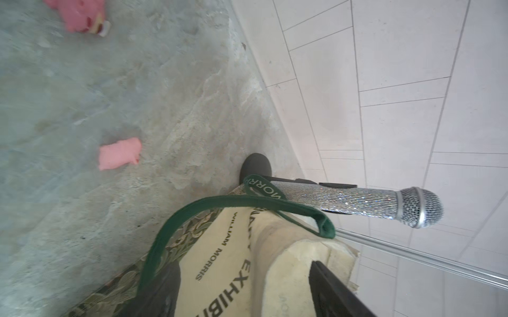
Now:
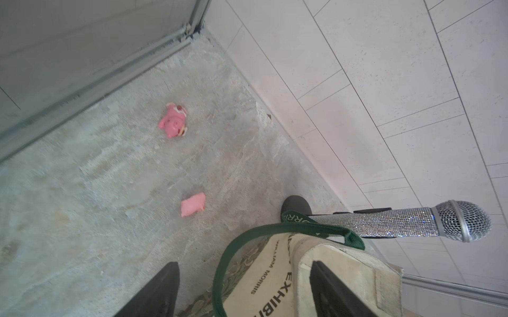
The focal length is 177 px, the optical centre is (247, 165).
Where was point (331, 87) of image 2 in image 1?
[328, 26]
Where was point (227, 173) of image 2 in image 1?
[179, 114]
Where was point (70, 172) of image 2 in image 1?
out of view
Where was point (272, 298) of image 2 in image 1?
[222, 293]
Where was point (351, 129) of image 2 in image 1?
[333, 88]
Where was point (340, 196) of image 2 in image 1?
[299, 158]
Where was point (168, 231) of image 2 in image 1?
[78, 188]
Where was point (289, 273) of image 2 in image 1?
[247, 262]
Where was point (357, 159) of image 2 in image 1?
[327, 124]
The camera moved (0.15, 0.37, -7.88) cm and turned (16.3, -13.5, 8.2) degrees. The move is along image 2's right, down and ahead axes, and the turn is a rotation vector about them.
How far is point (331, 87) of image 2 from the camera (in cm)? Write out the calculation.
In image 1: (328, 26)
Lens distortion: small, but non-square pixels can throw off triangulation
Depth by eye ≈ 43.8 cm
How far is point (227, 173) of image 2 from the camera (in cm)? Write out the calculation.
In image 1: (179, 114)
Lens distortion: small
Corrected for the turn = (179, 114) rotated by (-16.3, 13.5, -8.2) degrees = (223, 174)
Shift in x = 223 − 227 = -4 px, too small to triangulate
Depth by eye ≈ 37.5 cm
